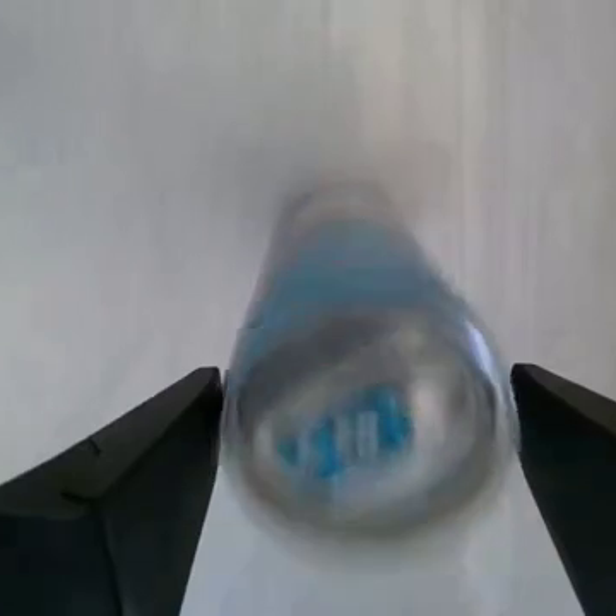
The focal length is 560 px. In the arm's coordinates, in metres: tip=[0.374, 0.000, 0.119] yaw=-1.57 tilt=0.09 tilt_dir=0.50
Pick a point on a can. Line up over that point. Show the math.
Can: at (370, 430)
Where the gripper would land: (368, 400)
Error right in the picture ≈ -0.001 m
Error up in the picture ≈ 0.001 m
Picture right, in the arm's axes = (cos(yaw), sin(yaw)) = (cos(-1.57), sin(-1.57)) = (0.001, -1.000)
Picture up, in the arm's axes = (-sin(yaw), cos(yaw)) = (1.000, 0.001)
Move = error right × picture right + error up × picture up = -0.001 × (0.001, -1.000) + 0.001 × (1.000, 0.001) = (0.001, 0.001) m
New position = tip + move = (0.374, 0.000) + (0.001, 0.001) = (0.375, 0.001) m
Distance to move = √(0.001² + 0.001²) = 0.001 m
Lined up before the move (within 0.02 m)? 0.001 < 0.02, so yes
